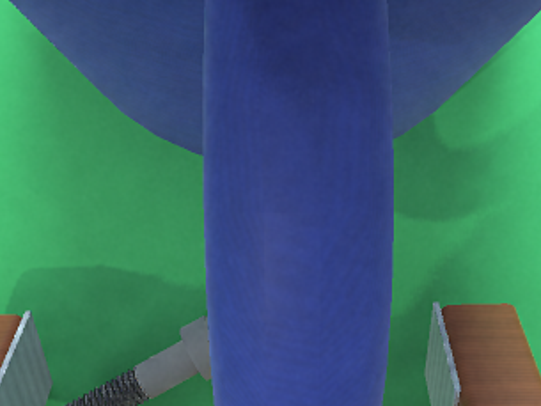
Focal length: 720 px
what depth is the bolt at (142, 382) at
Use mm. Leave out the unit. 113
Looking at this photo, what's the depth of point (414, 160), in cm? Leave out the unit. 12.3
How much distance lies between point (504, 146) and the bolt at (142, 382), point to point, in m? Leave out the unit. 0.072
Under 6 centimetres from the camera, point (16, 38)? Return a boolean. false
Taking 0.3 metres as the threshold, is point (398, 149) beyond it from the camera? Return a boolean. false
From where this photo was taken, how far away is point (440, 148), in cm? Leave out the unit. 12.3
